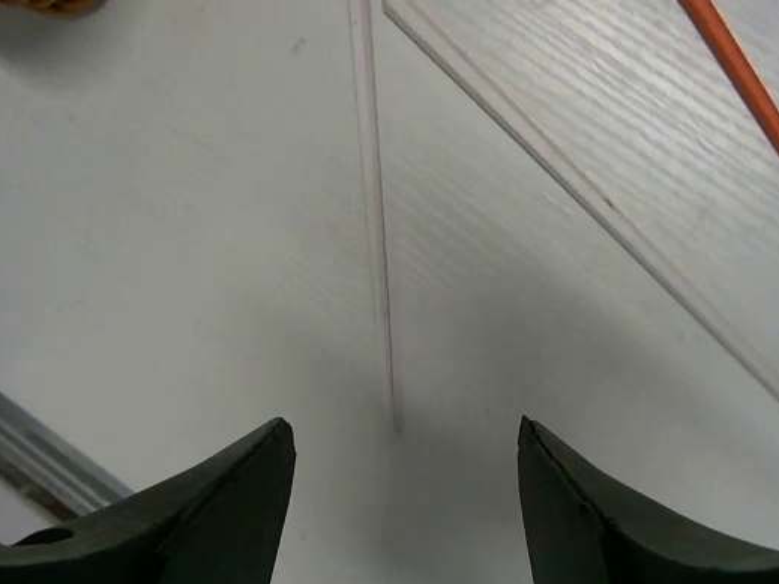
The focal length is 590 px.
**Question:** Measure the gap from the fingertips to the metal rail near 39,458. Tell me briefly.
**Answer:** Around 22.5 centimetres, I'd say.

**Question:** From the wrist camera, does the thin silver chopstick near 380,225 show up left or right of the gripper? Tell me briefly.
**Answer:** The thin silver chopstick near 380,225? left.

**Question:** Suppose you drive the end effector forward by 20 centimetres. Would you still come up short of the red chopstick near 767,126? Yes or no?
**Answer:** no

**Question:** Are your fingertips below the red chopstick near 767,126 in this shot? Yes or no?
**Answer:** Yes.

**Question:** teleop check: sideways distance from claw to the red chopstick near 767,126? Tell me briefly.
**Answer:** About 10.7 centimetres to the right.

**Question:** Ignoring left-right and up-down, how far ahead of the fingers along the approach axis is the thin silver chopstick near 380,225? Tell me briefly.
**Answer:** 9.1 centimetres ahead.

